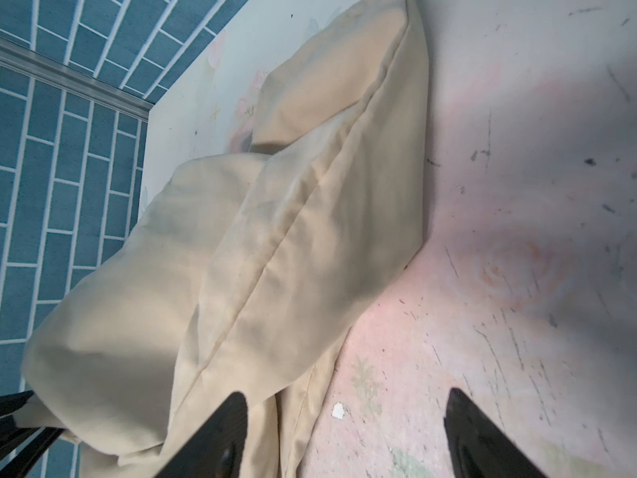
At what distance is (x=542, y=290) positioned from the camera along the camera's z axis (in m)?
0.112

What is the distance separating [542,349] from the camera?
0.358 ft

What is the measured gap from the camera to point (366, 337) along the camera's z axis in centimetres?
17.4

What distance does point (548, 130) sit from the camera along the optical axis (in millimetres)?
118

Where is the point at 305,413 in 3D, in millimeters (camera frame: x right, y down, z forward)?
(-8, 118, 191)

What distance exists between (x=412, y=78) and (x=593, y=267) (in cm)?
12.0

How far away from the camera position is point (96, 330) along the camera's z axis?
21.8 cm

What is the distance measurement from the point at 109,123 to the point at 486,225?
74.8 cm

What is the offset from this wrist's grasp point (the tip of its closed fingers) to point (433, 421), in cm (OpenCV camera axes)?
(5.6, 3.9, 4.6)

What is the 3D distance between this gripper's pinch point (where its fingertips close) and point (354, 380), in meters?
0.093

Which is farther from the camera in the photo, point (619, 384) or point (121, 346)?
point (121, 346)

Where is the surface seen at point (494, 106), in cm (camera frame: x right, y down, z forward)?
(9.3, -6.5, 13.6)

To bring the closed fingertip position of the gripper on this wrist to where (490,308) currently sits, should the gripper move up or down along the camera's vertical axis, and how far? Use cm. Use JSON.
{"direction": "up", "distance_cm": 2.1}

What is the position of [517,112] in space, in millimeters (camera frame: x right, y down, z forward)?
(100, -60, 128)

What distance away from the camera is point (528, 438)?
0.109 m

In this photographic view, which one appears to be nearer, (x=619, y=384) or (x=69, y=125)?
(x=619, y=384)

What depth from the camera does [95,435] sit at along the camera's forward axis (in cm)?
18.8

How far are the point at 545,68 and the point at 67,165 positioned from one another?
745 millimetres

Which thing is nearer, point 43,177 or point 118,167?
point 43,177

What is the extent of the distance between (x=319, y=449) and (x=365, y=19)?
0.269 meters

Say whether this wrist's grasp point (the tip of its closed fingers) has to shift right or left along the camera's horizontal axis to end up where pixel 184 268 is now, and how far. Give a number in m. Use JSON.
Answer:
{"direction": "left", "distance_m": 0.116}

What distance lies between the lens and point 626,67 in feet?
0.335

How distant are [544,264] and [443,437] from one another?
9.7cm

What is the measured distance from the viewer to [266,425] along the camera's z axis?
0.193 meters

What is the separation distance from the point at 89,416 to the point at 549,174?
30.3cm

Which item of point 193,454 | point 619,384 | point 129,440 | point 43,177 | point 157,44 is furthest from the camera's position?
point 43,177

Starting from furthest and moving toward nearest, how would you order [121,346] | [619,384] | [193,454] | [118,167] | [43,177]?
[118,167]
[43,177]
[121,346]
[619,384]
[193,454]
